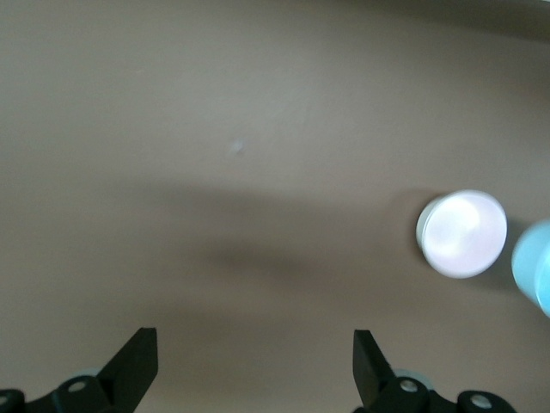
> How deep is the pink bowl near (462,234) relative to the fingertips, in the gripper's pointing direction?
0.333 m
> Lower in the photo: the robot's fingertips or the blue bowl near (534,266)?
The robot's fingertips
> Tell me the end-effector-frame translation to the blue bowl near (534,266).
0.342 m to the right; 0.033 m down; 0.260 m forward
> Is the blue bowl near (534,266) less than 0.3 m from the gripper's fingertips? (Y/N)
N
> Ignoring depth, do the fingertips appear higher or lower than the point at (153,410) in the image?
Higher
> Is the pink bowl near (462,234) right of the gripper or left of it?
Right
